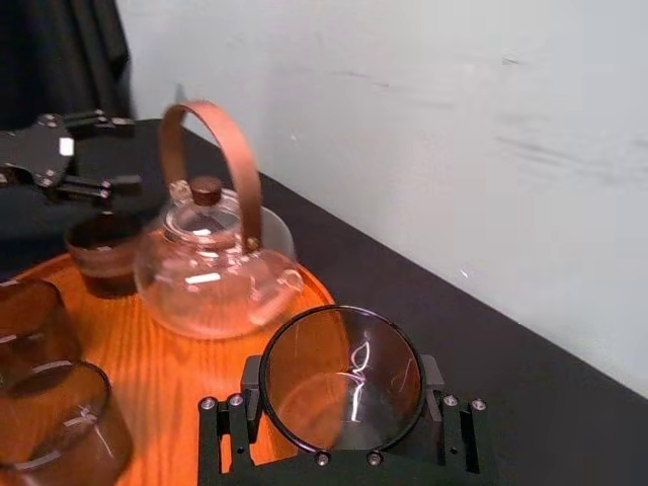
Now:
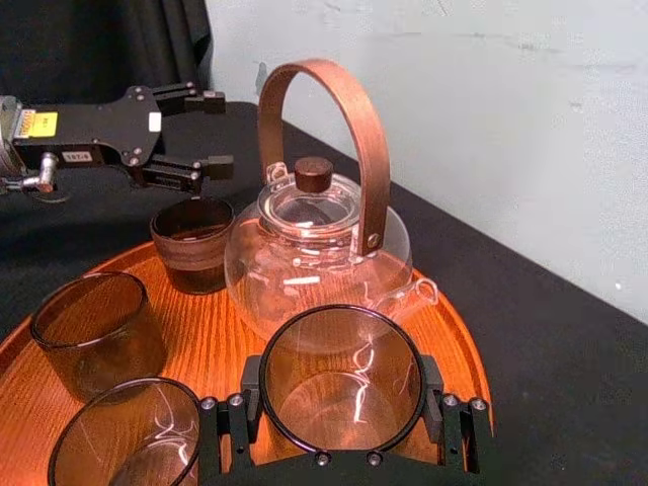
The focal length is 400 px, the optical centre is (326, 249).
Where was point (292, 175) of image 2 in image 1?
[190, 191]
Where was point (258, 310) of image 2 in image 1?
[166, 307]
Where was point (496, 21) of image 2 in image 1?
[363, 63]
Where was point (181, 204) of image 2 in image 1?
[94, 218]
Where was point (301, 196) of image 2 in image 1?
[198, 209]
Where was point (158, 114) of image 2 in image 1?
[69, 140]
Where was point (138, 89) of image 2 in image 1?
[50, 117]
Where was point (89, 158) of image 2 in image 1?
[4, 179]
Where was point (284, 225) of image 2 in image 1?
[184, 234]
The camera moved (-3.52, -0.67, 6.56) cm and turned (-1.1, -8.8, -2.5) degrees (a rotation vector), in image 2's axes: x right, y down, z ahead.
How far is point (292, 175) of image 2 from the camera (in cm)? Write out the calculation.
Match in image 1: (190, 191)
Lens distortion: small
Corrected for the turn = (190, 191) rotated by (1.1, 8.8, 2.5) degrees = (258, 181)
Parallax in x = 258 - 292 = -34 px
Pixels from centre = 258 - 326 = -68 px
Depth = (focal length * move right - pixels from centre * move ahead) / parallax = (400 * (-3.52) - (-68) * 6.56) / (-34) = (-1408 - (-446.08)) / (-34) = -961.92 / (-34) = 28.3 cm
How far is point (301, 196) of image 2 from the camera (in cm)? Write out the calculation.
Match in image 1: (198, 209)
Lens distortion: small
Corrected for the turn = (198, 209) rotated by (1.1, 8.8, 2.5) degrees = (265, 199)
Parallax in x = 265 - 301 = -36 px
Pixels from centre = 265 - 326 = -61 px
Depth = (focal length * move right - pixels from centre * move ahead) / parallax = (400 * (-3.52) - (-61) * 6.56) / (-36) = (-1408 - (-400.16)) / (-36) = -1007.84 / (-36) = 28.0 cm
